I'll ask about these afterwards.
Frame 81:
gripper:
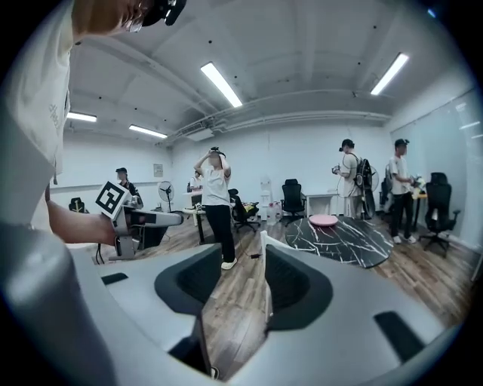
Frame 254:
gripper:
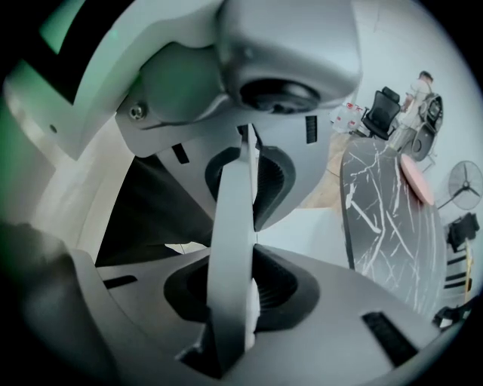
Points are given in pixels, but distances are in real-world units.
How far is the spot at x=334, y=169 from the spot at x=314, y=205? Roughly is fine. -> Best guess: 2ft.
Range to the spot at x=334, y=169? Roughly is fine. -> Looks like 4ft.
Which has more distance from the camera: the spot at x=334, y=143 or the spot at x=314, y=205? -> The spot at x=334, y=143 is farther.
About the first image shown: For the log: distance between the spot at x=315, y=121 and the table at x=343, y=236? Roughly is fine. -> Straight line: 11ft.
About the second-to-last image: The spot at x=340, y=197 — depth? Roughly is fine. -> Approximately 8ft.
